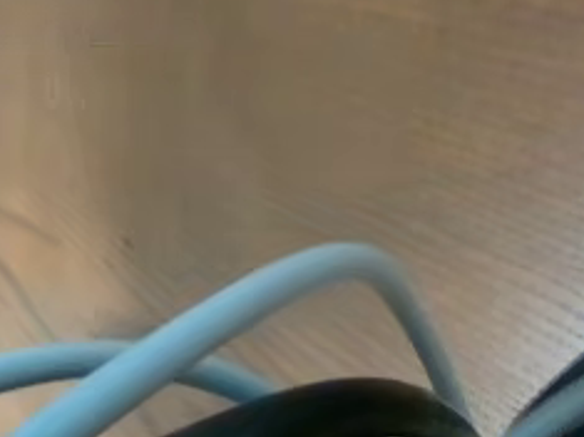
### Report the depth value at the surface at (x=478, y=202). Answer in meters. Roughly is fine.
Somewhere near 0.26 m.

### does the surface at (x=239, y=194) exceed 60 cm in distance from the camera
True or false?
false

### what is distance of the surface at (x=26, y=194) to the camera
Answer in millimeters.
Its depth is about 525 mm.

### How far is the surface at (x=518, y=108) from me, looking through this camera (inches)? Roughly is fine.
Somewhere near 10 in.

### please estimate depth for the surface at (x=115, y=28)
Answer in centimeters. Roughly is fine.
About 42 cm from the camera.

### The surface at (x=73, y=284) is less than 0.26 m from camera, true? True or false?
false

